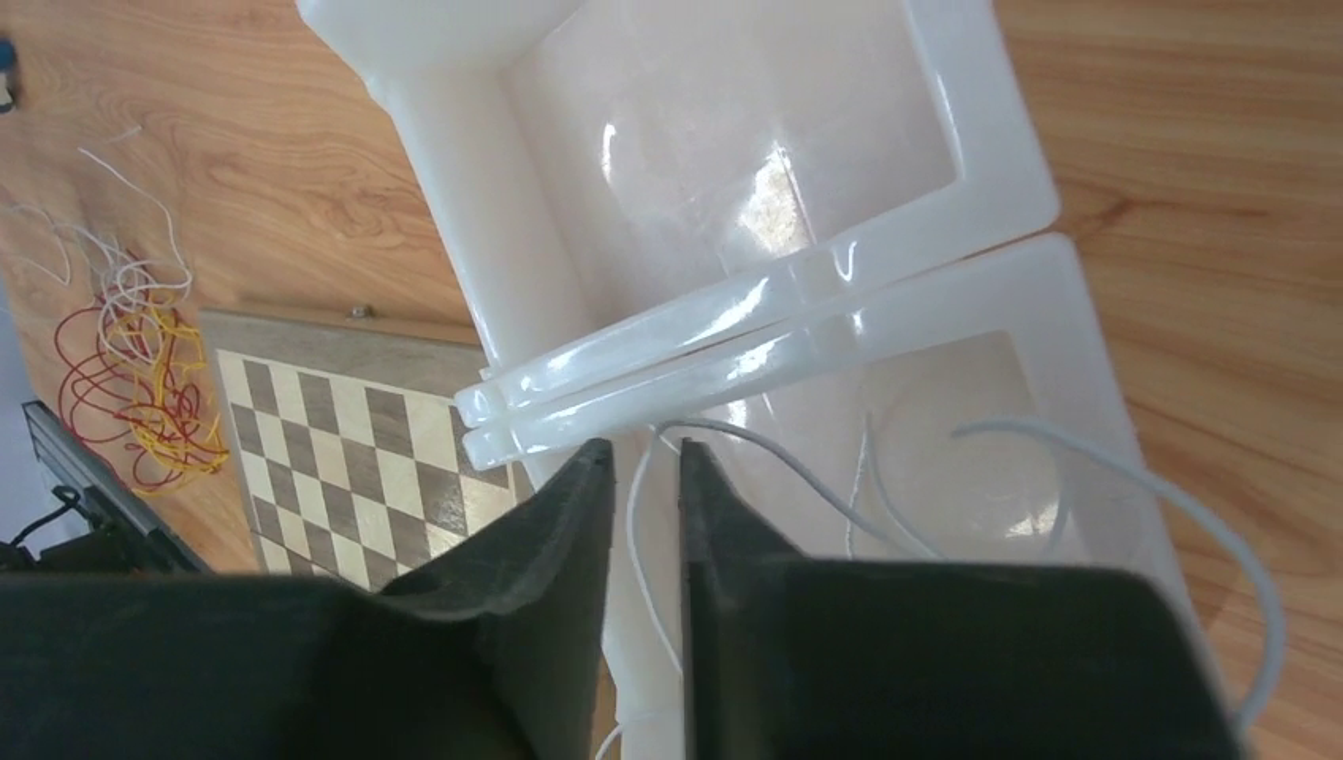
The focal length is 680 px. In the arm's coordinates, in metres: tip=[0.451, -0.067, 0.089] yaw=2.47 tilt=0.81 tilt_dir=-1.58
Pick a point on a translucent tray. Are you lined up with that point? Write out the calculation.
Translucent tray: at (998, 143)
Going straight down, the gripper lands at: (773, 381)
Gap right in the image ≈ 0.066 m
Gap up in the image ≈ 0.063 m
Image right, in the arm's axes = (cos(yaw), sin(yaw)) = (cos(2.47), sin(2.47)) = (-0.783, 0.622)
Image up, in the arm's axes = (-sin(yaw), cos(yaw)) = (-0.622, -0.783)
Move = gap right * image right + gap up * image up = 0.066 * (-0.783, 0.622) + 0.063 * (-0.622, -0.783) = (-0.091, -0.008) m
Goal = tip + move = (0.451, -0.067) + (-0.091, -0.008) = (0.360, -0.075) m
Distance to move = sqrt((-0.091)^2 + (-0.008)^2) = 0.091 m
Lined up (within 0.02 m)? 0.091 >= 0.02, so no
